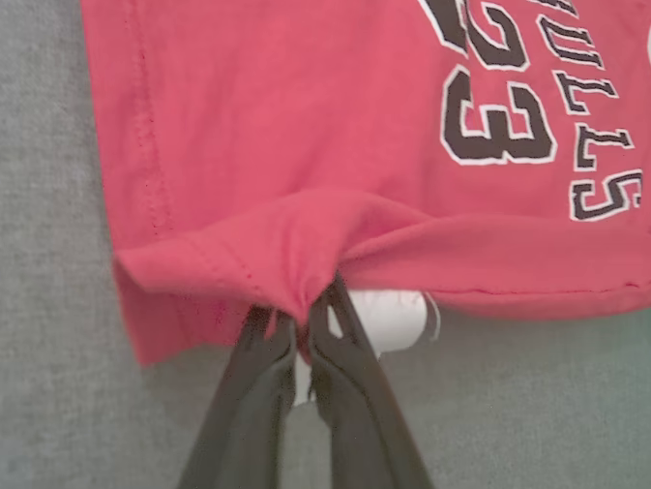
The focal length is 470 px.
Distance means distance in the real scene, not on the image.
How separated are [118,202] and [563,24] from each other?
26.8 centimetres

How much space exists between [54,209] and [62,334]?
1.31 inches

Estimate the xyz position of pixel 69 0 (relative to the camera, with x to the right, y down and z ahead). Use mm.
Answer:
(-77, -74, 135)

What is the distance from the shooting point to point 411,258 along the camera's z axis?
126 mm

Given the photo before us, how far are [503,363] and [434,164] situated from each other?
0.287 ft

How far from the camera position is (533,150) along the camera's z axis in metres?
0.23

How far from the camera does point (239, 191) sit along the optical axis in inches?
5.72

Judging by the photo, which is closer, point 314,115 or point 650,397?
point 314,115

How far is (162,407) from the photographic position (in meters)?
0.13

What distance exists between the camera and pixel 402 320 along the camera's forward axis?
11.6 centimetres

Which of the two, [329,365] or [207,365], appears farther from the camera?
[207,365]

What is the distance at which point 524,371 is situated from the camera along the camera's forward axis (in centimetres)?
20.6

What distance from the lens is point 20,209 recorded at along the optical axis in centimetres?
11.8

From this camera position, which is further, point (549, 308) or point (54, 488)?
point (549, 308)

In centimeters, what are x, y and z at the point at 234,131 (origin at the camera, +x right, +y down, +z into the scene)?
(-2.9, -3.6, 15.0)

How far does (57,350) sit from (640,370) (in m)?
0.28

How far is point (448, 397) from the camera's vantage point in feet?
0.60

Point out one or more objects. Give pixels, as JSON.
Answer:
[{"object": "red cloth bunches", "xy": [301, 293]}]
